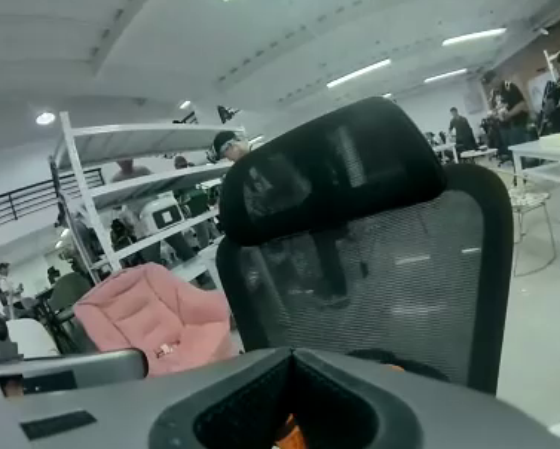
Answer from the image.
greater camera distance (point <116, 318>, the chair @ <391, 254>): Point <116, 318>.
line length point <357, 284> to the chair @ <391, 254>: 7.8 cm.
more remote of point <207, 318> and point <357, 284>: Point <207, 318>.
